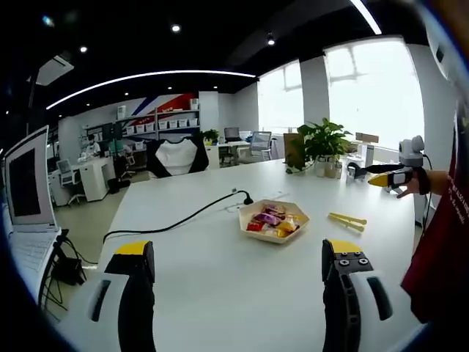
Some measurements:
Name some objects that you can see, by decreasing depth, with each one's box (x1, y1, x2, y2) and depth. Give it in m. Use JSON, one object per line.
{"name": "black office chair", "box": [218, 147, 234, 166], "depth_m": 4.003}
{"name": "white storage bin", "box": [146, 122, 155, 132], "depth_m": 3.994}
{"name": "white storage bin", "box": [136, 125, 145, 133], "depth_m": 3.877}
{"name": "laptop", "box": [224, 128, 242, 143], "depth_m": 3.305}
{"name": "green potted plant", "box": [202, 129, 219, 145], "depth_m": 3.133}
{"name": "white office chair", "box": [237, 131, 272, 164], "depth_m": 2.835}
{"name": "white cabinet", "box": [205, 146, 220, 169], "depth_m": 2.834}
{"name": "green potted plant", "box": [298, 118, 351, 177], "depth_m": 0.816}
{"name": "wrapped candy", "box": [247, 221, 263, 232], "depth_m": 0.417}
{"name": "wrapped candy", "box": [254, 213, 281, 226], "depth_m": 0.411}
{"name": "yellow tongs", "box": [328, 213, 367, 232], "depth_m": 0.384}
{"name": "wrapped candy", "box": [277, 215, 297, 232], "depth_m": 0.363}

